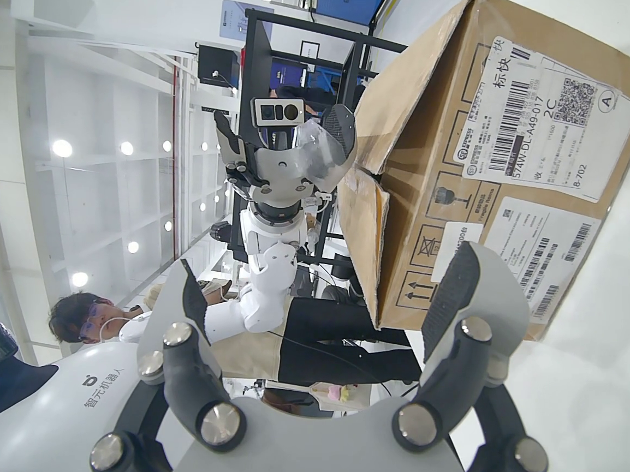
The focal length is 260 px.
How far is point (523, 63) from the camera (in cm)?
15.9
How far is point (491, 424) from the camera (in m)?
0.070
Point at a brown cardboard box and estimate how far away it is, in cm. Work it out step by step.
Pixel: (578, 101)
Opposite edges: (410, 328), (545, 16)
Size in pixels = sqrt((545 - 410)**2 + (328 - 16)**2) = 340 px
Real size ~ 24.1 cm
Distance from the camera = focal length * real size / size in pixels = 260 * 24.1 / 340 = 18.4 cm
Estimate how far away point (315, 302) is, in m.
1.097
